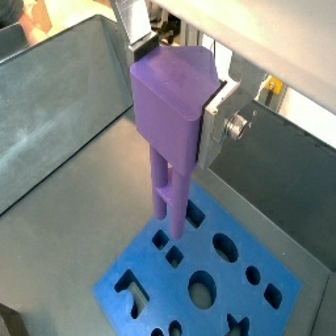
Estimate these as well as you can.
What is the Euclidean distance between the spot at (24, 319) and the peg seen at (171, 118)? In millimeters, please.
The distance is about 380 mm.
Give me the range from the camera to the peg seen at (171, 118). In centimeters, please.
11.7 cm.
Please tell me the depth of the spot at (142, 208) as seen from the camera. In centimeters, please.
Approximately 42.8 cm.
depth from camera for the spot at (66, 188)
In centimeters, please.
The spot at (66, 188) sits about 45.7 cm away.
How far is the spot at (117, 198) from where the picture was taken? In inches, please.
17.3 in.
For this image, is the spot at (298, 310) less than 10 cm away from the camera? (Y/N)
N
